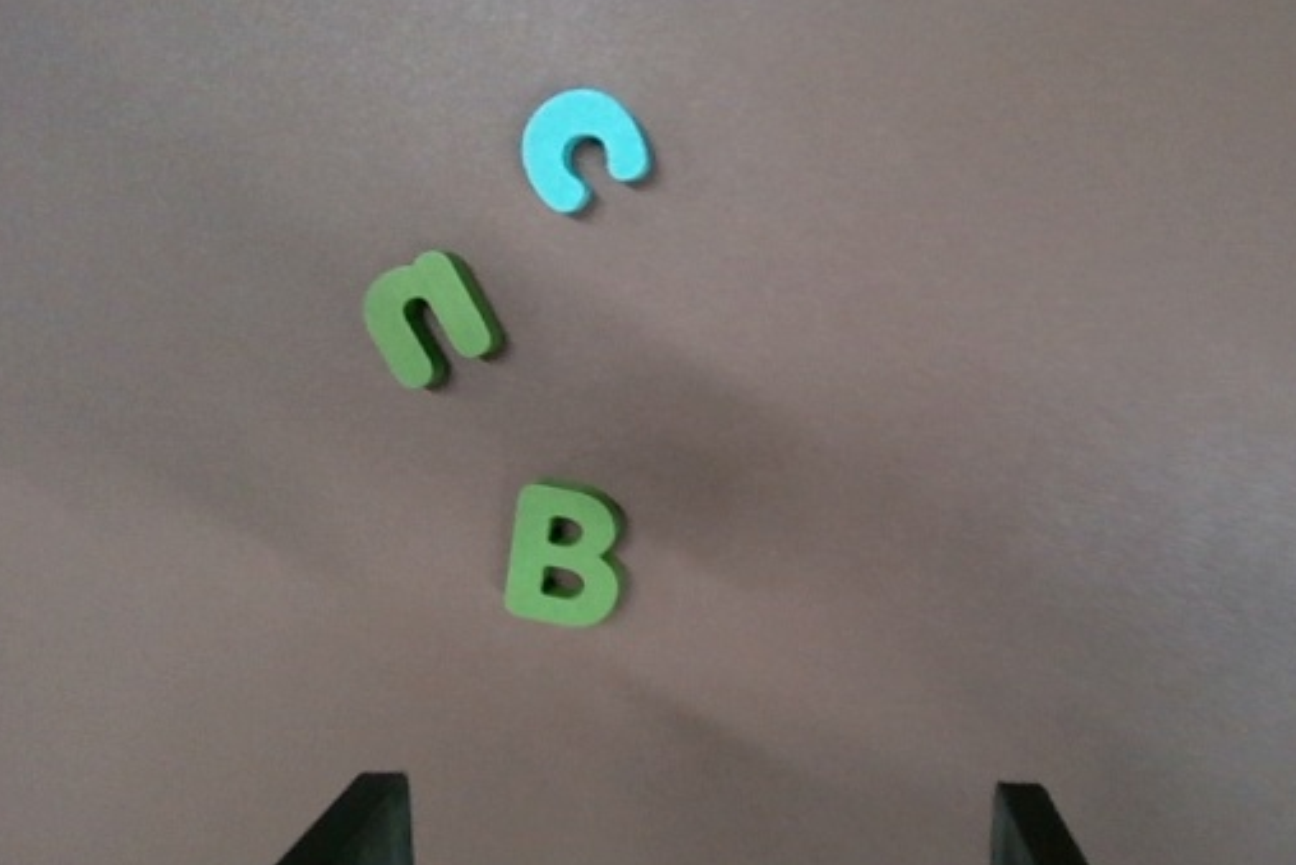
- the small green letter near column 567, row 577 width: 1 inch
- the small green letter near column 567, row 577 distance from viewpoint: 9 inches
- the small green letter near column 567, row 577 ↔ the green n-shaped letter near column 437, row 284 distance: 3 inches
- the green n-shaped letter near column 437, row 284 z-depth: 8 inches
